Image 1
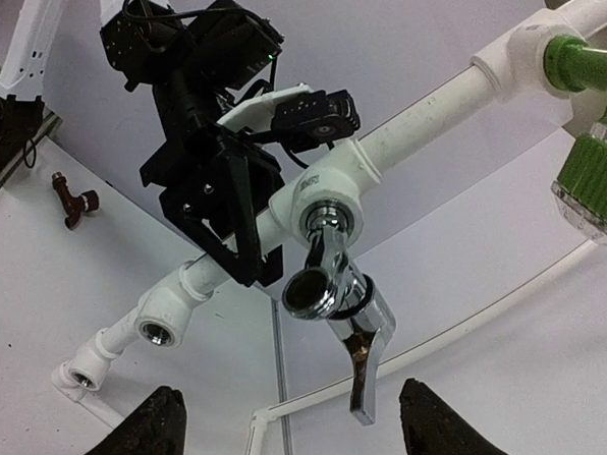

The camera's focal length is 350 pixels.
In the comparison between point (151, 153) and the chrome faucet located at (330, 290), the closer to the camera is the chrome faucet located at (330, 290).
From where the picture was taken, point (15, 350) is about 33.2 centimetres away.
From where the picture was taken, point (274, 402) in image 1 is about 72.1 centimetres away.
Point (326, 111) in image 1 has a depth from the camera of 20.2 centimetres.
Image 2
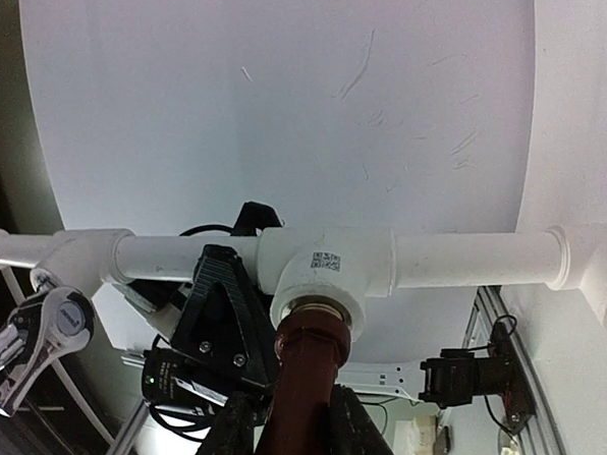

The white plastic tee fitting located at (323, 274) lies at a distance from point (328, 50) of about 45.2 centimetres.
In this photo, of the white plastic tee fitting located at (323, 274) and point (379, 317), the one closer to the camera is the white plastic tee fitting located at (323, 274).
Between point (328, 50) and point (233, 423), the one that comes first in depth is point (233, 423).
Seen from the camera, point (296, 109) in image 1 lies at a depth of 21.1 centimetres.
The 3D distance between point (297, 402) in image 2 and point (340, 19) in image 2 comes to 51.9 centimetres.
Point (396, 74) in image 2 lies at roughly 48.4 centimetres from the camera.
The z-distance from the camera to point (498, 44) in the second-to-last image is 15.5 centimetres.
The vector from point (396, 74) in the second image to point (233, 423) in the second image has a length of 52.1 centimetres.
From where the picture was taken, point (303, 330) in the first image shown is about 88.0 centimetres away.
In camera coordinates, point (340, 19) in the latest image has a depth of 46.0 centimetres.
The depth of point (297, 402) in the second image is 8.9 centimetres.
